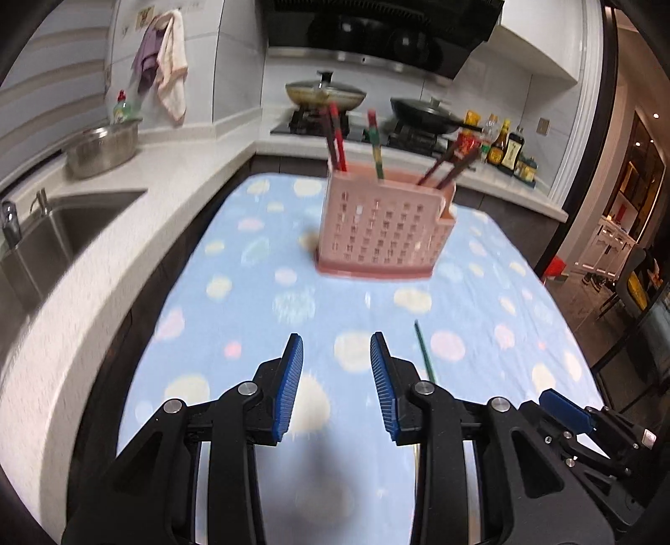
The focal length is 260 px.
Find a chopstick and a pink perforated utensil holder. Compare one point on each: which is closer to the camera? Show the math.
Chopstick: pixel (373, 133), depth ≈ 22.0 cm
Pink perforated utensil holder: pixel (382, 229), depth ≈ 31.3 cm
Compare the depths: 22.0 < 31.3
Closer: chopstick
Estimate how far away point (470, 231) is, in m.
0.528
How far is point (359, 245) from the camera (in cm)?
33.0
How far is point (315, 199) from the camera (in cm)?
51.9
